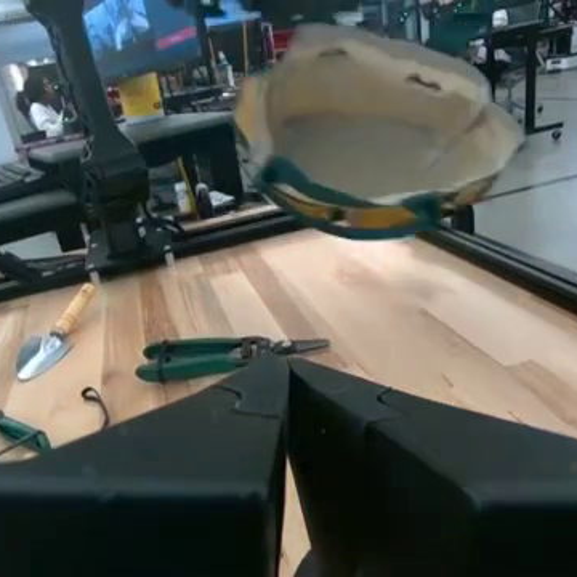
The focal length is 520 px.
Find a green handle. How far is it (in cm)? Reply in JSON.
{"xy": [188, 367], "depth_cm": 45.2}
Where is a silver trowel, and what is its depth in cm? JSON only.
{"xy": [45, 350], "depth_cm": 53.4}
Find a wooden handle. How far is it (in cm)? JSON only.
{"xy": [87, 290], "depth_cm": 63.2}
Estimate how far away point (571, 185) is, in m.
3.300
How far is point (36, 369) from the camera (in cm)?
51.0
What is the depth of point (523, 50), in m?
3.919
